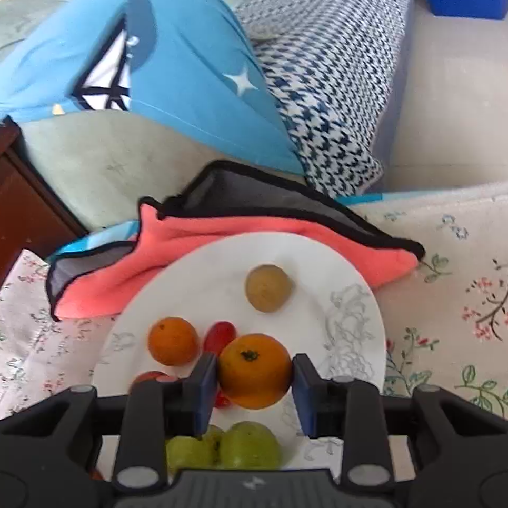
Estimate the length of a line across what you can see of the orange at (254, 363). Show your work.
True size ≈ 2.8 cm
Opposite edges: (254, 334), (254, 409)
Apparent size = 409 − 334 = 75 px
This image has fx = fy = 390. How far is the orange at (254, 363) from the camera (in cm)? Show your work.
Distance = focal length × true size ÷ apparent size = 390 × 2.8 ÷ 75 = 14.6 cm
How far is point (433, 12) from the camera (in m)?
1.23
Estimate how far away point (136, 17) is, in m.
0.23
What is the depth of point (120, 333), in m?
0.29
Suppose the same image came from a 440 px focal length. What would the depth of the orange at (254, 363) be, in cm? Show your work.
Distance = focal length × true size ÷ apparent size = 440 × 2.8 ÷ 75 = 16.4 cm
